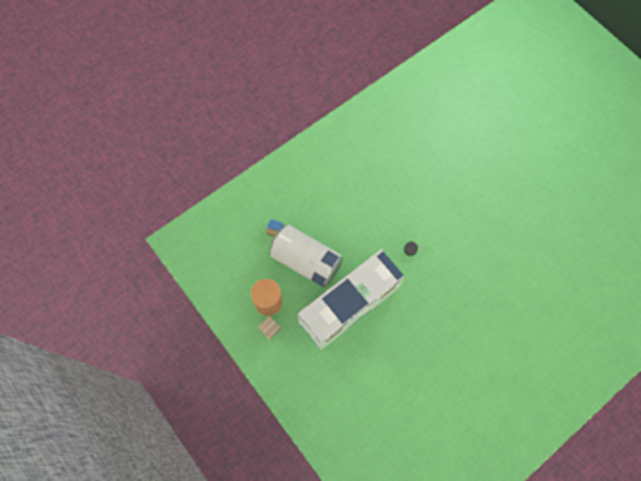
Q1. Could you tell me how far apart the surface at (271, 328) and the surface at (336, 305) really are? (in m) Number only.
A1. 0.13

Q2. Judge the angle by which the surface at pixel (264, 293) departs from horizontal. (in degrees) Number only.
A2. 0

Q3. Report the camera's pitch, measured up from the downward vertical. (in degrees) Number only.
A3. 19

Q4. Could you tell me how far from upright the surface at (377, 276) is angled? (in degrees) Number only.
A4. 90

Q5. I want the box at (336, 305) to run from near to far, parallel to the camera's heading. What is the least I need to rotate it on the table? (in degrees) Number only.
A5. 49

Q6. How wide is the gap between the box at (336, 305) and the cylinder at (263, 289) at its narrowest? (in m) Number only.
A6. 0.04

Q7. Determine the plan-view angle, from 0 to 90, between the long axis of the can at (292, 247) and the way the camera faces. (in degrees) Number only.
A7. 61

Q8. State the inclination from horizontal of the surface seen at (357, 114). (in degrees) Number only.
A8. 0

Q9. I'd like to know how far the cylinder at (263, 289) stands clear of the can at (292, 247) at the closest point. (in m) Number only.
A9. 0.04

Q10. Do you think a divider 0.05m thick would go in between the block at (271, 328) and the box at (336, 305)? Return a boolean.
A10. false

